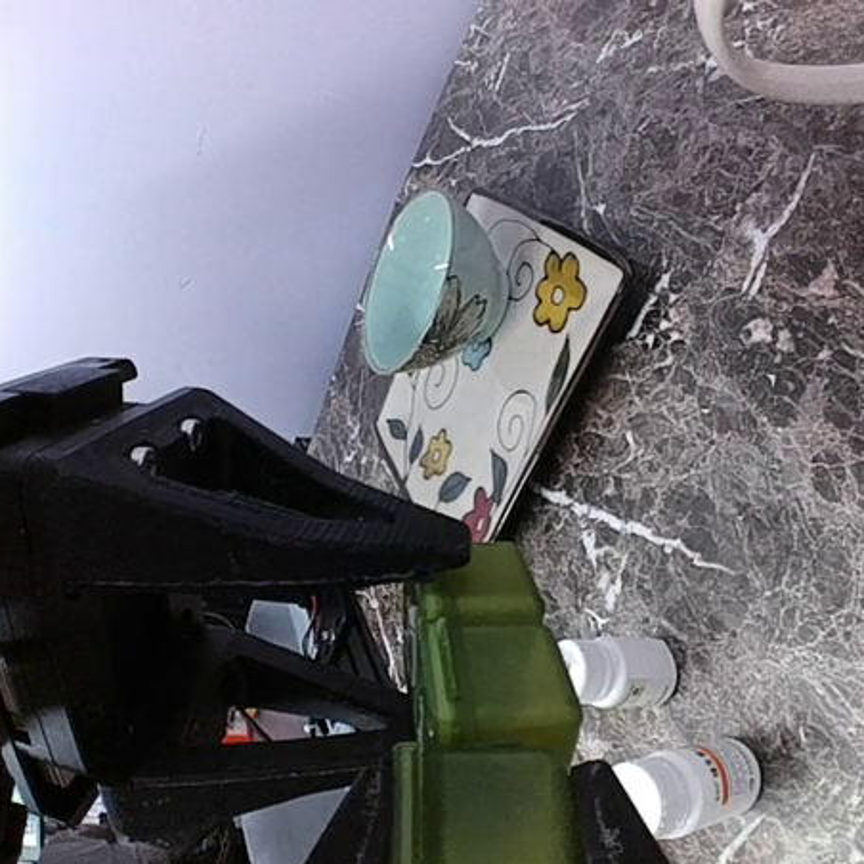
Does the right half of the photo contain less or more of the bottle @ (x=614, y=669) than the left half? more
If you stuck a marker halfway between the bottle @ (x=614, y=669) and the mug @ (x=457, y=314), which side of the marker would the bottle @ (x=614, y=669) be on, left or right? right
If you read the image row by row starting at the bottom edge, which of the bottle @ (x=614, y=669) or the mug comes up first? the bottle
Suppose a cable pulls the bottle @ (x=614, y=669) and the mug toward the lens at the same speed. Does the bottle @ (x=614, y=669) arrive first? yes
